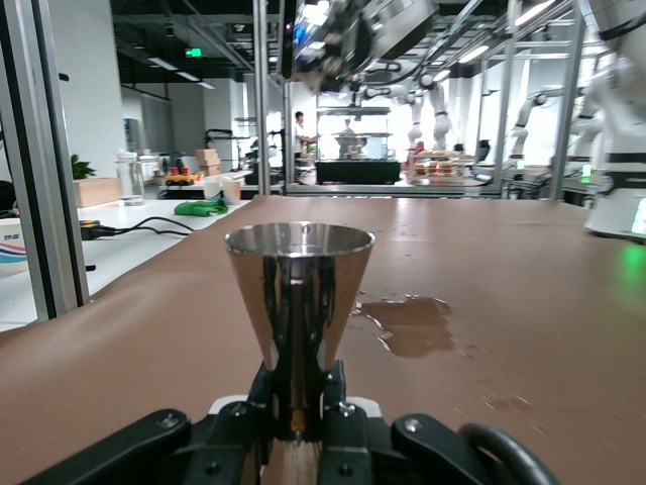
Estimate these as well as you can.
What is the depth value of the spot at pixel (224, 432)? Depth: 112mm.
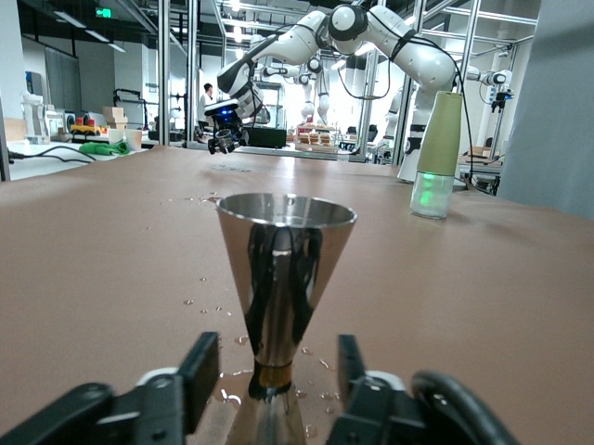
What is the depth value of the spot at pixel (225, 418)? Depth: 179mm.
